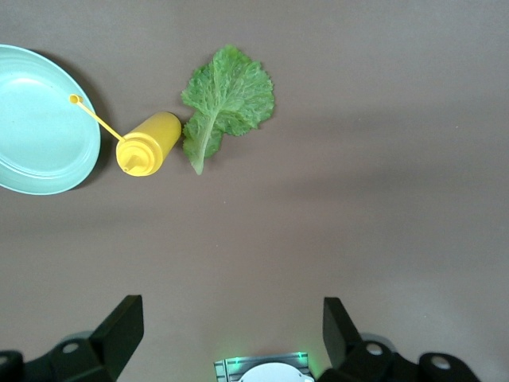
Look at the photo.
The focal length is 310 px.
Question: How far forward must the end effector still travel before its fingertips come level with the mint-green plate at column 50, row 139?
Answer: Around 29.0 cm forward.

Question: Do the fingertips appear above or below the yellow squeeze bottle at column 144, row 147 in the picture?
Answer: The fingertips appear below the yellow squeeze bottle at column 144, row 147 in the picture.

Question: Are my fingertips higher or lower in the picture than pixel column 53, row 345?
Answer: In the picture, the fingertips appear higher than pixel column 53, row 345.

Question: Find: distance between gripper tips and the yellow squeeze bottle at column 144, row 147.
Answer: Something like 20.4 cm.

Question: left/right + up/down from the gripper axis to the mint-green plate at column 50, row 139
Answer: The alignment correction needed for the mint-green plate at column 50, row 139 in gripper coordinates is 28.2 cm to the left and 10.3 cm up.

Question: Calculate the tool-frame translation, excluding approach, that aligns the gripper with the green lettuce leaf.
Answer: Roughly 2.4 cm to the left and 16.5 cm up.

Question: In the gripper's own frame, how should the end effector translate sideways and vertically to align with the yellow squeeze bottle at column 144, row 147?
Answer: To line the gripper up with the yellow squeeze bottle at column 144, row 147 in its own frame, it should move 10.0 cm to the left and 8.7 cm up.

